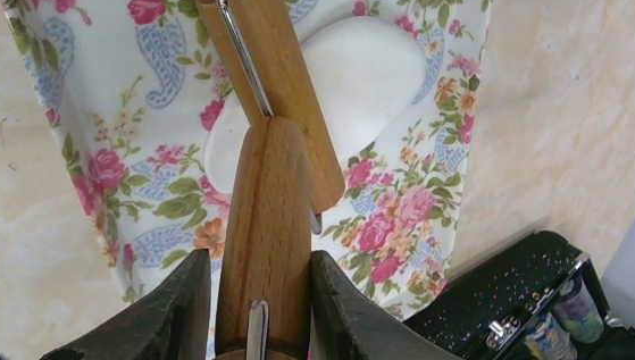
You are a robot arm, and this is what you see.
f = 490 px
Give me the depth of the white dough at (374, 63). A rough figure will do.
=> Roughly 24 centimetres.
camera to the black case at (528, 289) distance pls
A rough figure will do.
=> Roughly 42 centimetres.
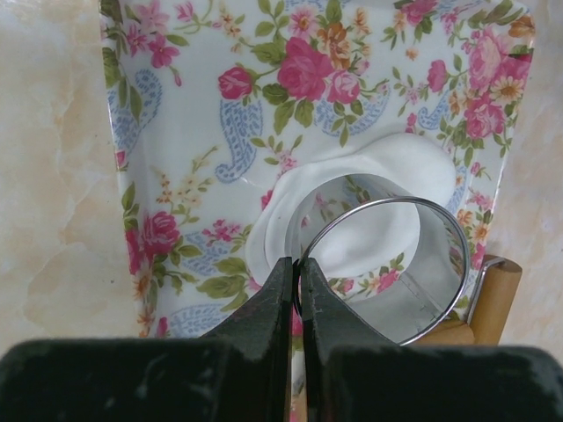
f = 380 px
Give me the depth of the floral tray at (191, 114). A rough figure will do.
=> Roughly 15 centimetres.
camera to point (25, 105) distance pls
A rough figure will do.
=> Roughly 13 centimetres.
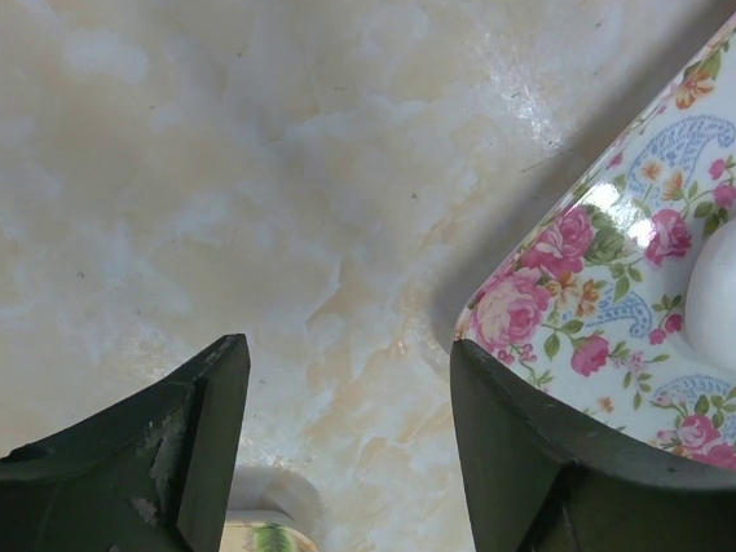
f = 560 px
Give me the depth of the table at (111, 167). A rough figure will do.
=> Roughly 18 centimetres.
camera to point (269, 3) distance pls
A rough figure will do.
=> Roughly 17 centimetres.
